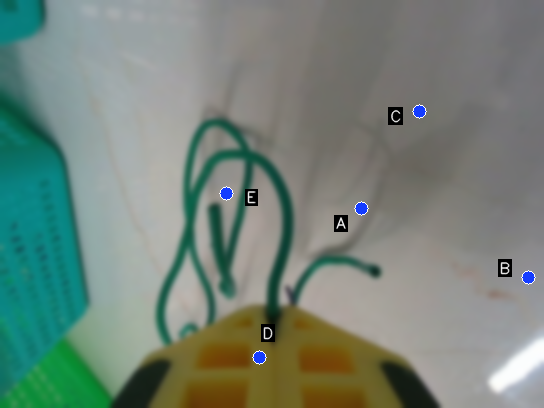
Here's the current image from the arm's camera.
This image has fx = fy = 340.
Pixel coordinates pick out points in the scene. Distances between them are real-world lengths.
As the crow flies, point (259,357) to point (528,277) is 0.08 m.
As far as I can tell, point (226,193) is 0.15 m from the camera.
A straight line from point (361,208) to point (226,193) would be 0.06 m long.
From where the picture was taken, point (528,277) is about 0.09 m away.
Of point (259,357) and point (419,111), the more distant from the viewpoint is point (419,111).
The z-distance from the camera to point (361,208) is 0.11 m.
